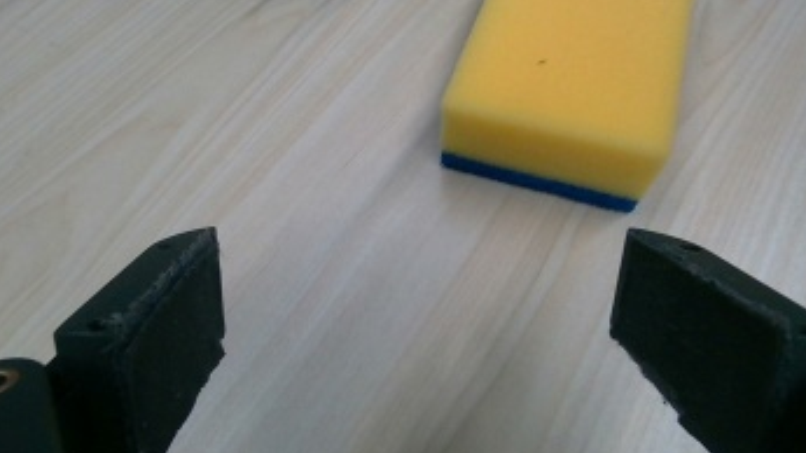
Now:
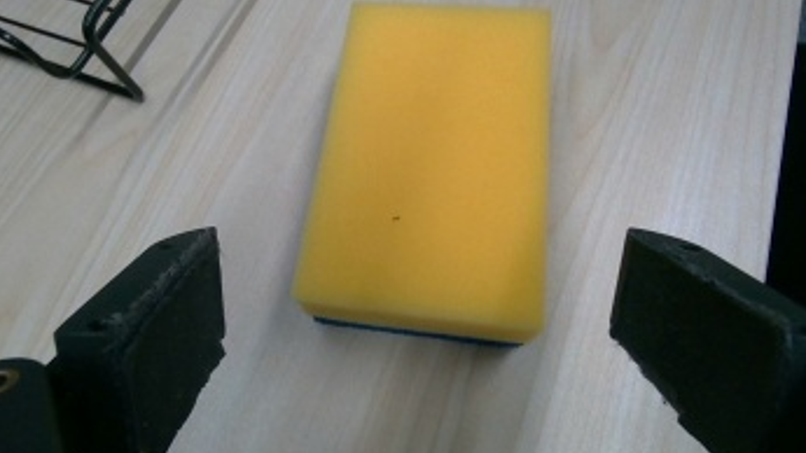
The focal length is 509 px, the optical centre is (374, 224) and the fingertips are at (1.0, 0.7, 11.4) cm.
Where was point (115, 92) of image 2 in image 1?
out of view
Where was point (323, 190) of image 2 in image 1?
[479, 36]
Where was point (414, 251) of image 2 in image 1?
[555, 86]
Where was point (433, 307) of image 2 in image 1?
[567, 128]
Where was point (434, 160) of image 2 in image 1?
[582, 25]
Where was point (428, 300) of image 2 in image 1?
[563, 122]
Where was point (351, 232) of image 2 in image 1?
[501, 66]
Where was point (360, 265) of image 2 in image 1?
[506, 89]
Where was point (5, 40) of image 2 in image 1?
out of view
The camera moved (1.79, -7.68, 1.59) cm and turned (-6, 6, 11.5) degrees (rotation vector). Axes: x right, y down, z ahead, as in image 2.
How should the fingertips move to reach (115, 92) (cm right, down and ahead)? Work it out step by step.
Match in image 1: out of view, so can't triangulate
Depth by eye ≈ 21.7 cm
Right of the camera = (x - centre x) * depth / focal length = (115 - 374) * 21.7 / 509 = -11.0 cm
Down from the camera = (y - centre y) * depth / focal length = (92 - 224) * 21.7 / 509 = -5.6 cm
Offset = (right, down, depth) - fingertips = (-11.0, -5.6, 21.7) - (1.0, 0.7, 11.4) = (-12.0, -6.3, 10.3) cm
Is that point where the fingertips would close? no
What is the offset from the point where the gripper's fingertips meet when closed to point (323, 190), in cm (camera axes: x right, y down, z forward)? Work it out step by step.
Match in image 1: (479, 36)
Lens distortion: small
Corrected for the turn = (479, 36) rotated by (6, -6, -11.5) degrees = (382, -37)
Parallax in y = -37 - 190 = -227 px
Pixels from centre = -37 - 224 = -261 px
Depth = (focal length * move down - pixels from centre * move ahead) / parallax = (509 * (-7.68) - (-261) * 1.59) / (-227) = (-3909.12 - (-414.99)) / (-227) = -3494.13 / (-227) = 15.4 cm
Right of the camera = (x - centre x) * depth / focal length = (323 - 374) * 15.4 / 509 = -1.5 cm
Down from the camera = (y - centre y) * depth / focal length = (190 - 224) * 15.4 / 509 = -1.0 cm
Offset = (right, down, depth) - fingertips = (-1.5, -1.0, 15.4) - (1.0, 0.7, 11.4) = (-2.5, -1.7, 4.0) cm
Is that point where the fingertips would close? no
